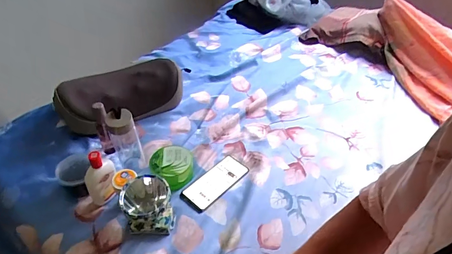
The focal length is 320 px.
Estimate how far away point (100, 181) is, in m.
0.662
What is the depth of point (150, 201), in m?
0.610
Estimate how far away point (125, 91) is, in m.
0.839
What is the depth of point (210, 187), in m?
0.760
